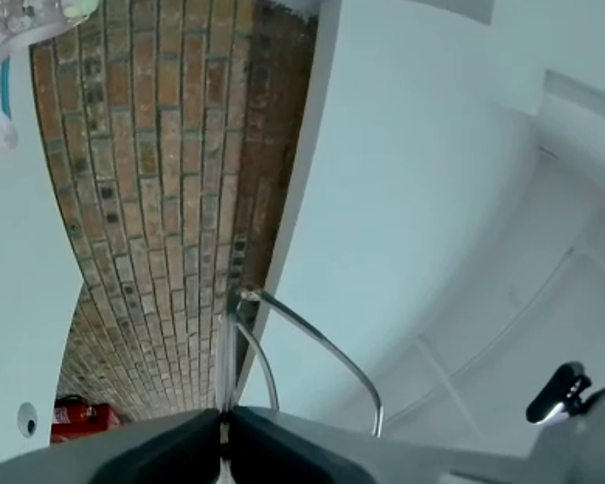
Operator: The point at (203, 261): how much farther than the point at (256, 95) (inches)? No need to be exact. Number only.
Robot: 7
Operator: Tell me the distance between the point at (256, 95) and the point at (418, 162). I need it in inches. No need to be exact. Number only.
Robot: 21
Operator: The point at (323, 293) and the point at (433, 307): distance (inches)? No need to be exact. Number only.
Robot: 49
Operator: From the camera, how far is the point at (418, 162) (inches)? No need to be exact. Number only.
Robot: 31
Operator: What is the depth separation between the point at (324, 202) and the point at (323, 293), the farther of the two (inches)? No need to be exact. Number only.
Robot: 10
